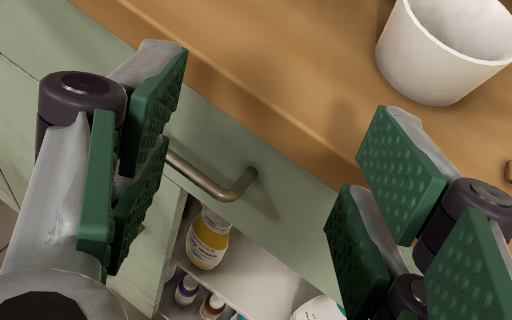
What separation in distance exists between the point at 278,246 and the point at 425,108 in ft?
0.564

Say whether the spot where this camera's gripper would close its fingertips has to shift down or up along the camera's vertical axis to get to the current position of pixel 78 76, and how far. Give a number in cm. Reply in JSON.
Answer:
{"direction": "up", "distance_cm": 1.9}

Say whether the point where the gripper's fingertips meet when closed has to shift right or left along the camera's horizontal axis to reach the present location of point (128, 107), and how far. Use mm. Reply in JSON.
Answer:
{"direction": "left", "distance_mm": 31}

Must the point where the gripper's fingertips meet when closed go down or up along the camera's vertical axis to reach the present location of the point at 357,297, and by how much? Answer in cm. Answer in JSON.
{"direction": "down", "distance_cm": 3.4}

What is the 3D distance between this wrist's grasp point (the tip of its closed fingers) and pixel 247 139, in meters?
0.156

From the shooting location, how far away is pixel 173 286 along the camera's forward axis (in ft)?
3.009

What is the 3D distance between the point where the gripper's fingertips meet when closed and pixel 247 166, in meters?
0.176

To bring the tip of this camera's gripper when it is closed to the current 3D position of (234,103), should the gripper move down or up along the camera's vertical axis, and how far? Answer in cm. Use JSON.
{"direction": "up", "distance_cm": 3.3}

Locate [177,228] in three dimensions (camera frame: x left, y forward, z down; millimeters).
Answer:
(90, 498, 79)

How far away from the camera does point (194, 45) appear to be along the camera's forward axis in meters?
0.224

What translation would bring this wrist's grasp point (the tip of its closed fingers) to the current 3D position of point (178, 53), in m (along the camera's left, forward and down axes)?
(0.024, -0.008, -0.033)

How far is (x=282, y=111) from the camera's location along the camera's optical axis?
217mm

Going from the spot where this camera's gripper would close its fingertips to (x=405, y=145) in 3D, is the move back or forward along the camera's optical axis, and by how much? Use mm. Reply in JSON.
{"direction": "back", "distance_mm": 17}

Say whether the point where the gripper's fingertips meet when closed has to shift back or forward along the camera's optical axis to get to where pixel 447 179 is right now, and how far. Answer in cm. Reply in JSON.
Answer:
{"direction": "back", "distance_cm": 2.7}

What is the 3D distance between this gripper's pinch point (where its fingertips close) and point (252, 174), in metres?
0.170

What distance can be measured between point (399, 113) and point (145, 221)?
0.422m

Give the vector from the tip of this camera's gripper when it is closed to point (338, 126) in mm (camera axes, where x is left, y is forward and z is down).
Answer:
(-40, 91, -20)

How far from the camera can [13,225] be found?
1000 millimetres

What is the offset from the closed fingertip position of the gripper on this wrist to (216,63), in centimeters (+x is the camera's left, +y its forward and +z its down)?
(2.2, 9.3, -5.3)

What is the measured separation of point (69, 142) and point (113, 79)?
0.025 meters
